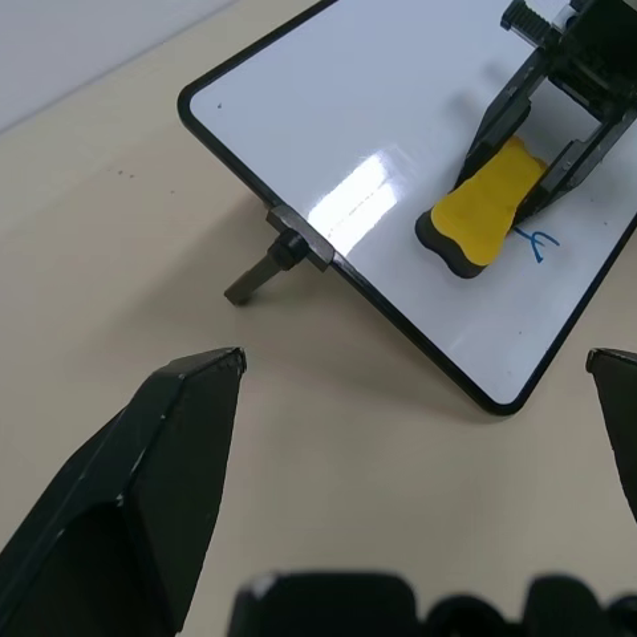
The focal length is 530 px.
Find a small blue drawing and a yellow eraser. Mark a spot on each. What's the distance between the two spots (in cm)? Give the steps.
Small blue drawing: pixel (535, 242), depth ≈ 26.1 cm
Yellow eraser: pixel (489, 207), depth ≈ 23.4 cm
Difference in the image plane ≈ 3.1 cm
Depth difference = 26.1 - 23.4 = 2.7 cm
Straight-line distance = √(difference in the image plane² + depth difference²) = √(3.1² + 2.7²) = 4.1 cm
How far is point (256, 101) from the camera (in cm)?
22.9
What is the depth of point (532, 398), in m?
0.24
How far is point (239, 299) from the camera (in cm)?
28.9
